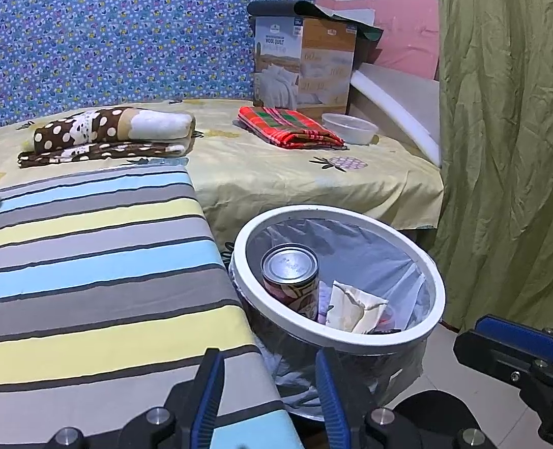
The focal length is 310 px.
Operator: the depth at the folded red plaid cloth, in centimeters? Digits only. Write N/A for anything that's not in the picture.
Robot: 103.0
Operator: Estimate depth: the folded brown polka-dot blanket. Give it in centimeters. Digits only. Write N/A for anything that's not in the picture.
Robot: 73.5
Operator: What's the distance to point 340,100 from the camera position, in centimeters? Digits only.
Robot: 137.0
Operator: Find a white plastic bowl. Give the pixel, then the depth in centimeters. Write N/A for anything that's not in the picture.
Robot: 349,128, 115.7 cm
Operator: How far apart, point to point, are point 429,119 and point 67,297, in centimeters? Digits only.
Robot: 121.5
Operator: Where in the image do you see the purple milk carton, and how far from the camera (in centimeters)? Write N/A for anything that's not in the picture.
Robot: N/A
